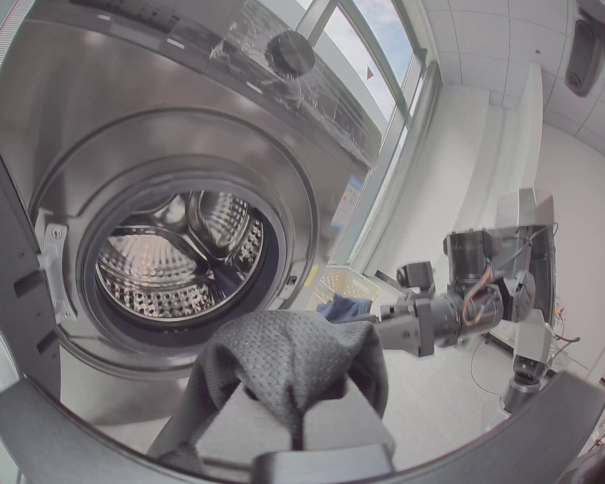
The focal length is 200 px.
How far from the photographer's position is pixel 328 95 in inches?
9.72

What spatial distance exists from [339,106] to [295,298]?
40.8cm

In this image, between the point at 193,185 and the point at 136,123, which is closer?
the point at 136,123

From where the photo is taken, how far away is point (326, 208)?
1.239 feet

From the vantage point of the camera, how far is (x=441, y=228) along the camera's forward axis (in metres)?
1.975

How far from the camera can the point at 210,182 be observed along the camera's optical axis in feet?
0.678

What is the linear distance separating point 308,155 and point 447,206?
235.4 cm

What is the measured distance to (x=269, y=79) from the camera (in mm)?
181

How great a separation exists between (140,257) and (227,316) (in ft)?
1.005

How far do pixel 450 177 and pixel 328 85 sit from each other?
95.27 inches

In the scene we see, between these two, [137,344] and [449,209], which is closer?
[137,344]

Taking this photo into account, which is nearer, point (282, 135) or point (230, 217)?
point (282, 135)

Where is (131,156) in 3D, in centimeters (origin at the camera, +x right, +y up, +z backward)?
(-17.1, 8.2, -14.1)

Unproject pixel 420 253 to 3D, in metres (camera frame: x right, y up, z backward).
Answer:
(1.389, -0.157, -2.121)

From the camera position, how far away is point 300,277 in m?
0.435

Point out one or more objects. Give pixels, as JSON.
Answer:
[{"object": "garment", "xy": [293, 360]}]

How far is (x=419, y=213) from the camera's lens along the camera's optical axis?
210.8 centimetres

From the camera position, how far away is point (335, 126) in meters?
0.279
